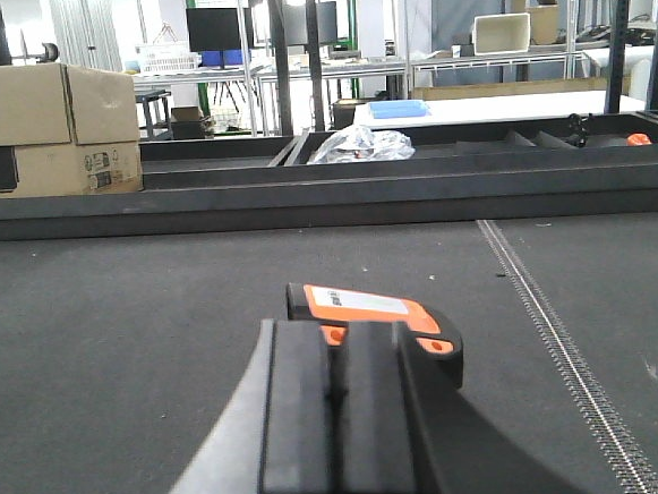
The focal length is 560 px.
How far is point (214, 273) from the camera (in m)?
0.795
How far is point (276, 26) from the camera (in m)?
1.771
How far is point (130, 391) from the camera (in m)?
0.548
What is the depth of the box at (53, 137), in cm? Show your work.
Real span ≈ 21.9 cm
Edges: (50, 63), (57, 195)
Apparent span = √((57 − 50)² + (195 − 63)²) = 132 px
Depth = focal length × real span ÷ apparent span = 560 × 21.9 ÷ 132 = 92.9 cm
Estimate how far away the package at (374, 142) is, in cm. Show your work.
Real span ≈ 26.0 cm
Edges: (321, 146), (409, 140)
Apparent span = √((409 − 321)² + (146 − 140)²) = 88 px
Depth = focal length × real span ÷ apparent span = 560 × 26.0 ÷ 88 = 165.5 cm
